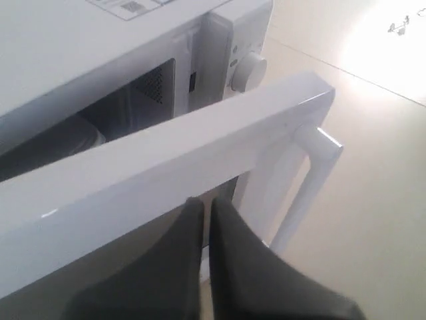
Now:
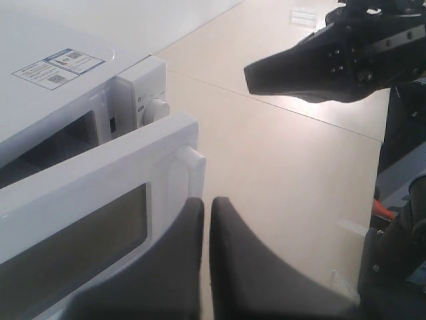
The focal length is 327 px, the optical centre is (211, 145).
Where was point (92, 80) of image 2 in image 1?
[179, 14]
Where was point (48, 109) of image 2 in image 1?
[119, 48]
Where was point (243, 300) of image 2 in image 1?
on the gripper
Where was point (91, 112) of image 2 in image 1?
[172, 60]
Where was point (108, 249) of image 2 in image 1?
hidden
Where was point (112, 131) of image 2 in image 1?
[190, 91]
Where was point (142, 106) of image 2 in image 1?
[236, 59]
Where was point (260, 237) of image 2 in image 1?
[354, 247]
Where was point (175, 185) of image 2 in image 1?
[278, 177]
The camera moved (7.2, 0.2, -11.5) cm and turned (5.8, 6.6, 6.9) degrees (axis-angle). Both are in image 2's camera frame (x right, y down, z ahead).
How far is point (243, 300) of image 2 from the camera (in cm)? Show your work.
Match in image 1: it moves with the camera, so can't triangulate
Depth by eye ≈ 5.4 cm
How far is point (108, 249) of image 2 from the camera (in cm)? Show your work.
Match in image 1: hidden, so can't triangulate
Depth by eye ≈ 39.0 cm
